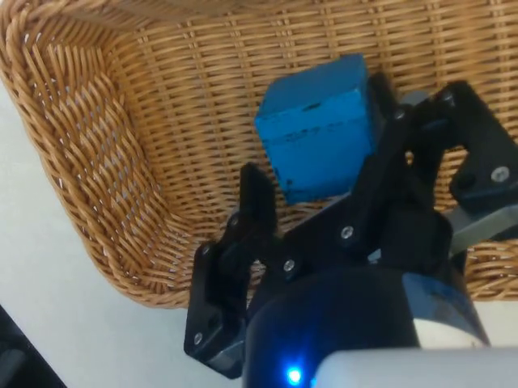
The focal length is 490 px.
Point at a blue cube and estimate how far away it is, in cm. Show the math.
Position in the image: (313, 120)
Edge pixels: (266, 151), (370, 115)
Span in the image = sqrt((370 - 266)^2 + (151 - 115)^2) = 110 px
Actual span ≈ 5.2 cm
Distance from the camera = focal length * actual span / span in the image = 490 * 5.2 / 110 = 23.2 cm
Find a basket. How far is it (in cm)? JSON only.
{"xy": [137, 93], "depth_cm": 29.3}
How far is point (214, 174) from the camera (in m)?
0.314
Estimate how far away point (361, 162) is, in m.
0.232
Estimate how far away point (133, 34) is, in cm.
27.3
